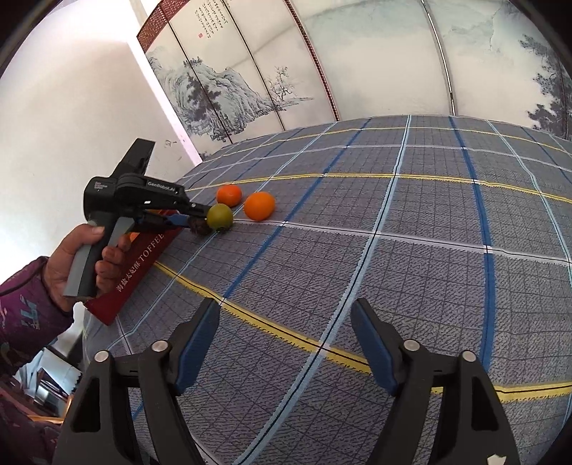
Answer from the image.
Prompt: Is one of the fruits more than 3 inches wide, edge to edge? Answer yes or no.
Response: No.

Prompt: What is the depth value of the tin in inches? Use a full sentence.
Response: From the lens, the tin is about 12 inches away.

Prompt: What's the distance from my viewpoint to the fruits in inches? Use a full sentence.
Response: The camera depth at the fruits is 11 inches.

